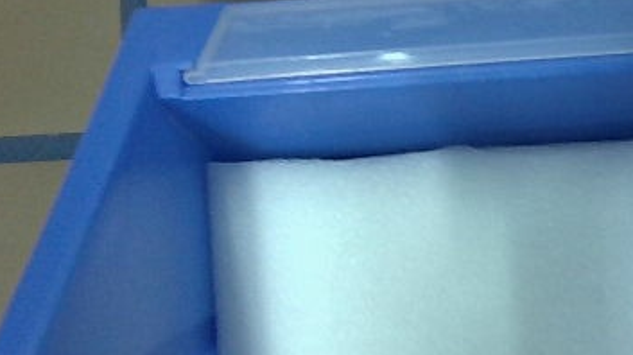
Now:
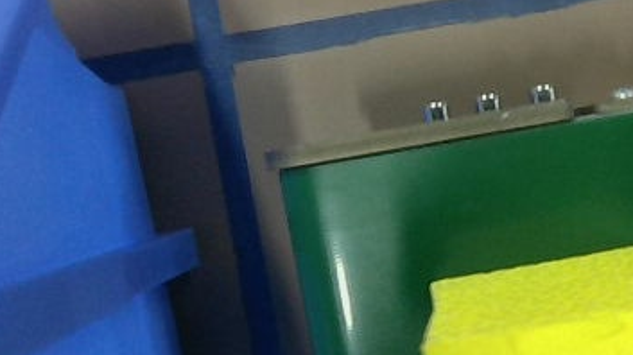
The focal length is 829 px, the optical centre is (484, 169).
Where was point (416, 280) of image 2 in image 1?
out of view
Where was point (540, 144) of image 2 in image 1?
out of view
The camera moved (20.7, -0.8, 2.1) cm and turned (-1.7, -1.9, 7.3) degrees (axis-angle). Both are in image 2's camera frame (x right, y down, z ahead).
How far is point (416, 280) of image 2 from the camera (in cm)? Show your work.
Match in image 1: out of view, so can't triangulate
Depth ≈ 21.4 cm
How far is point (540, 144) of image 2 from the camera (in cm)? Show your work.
Match in image 1: out of view, so can't triangulate
Depth ≈ 21.0 cm
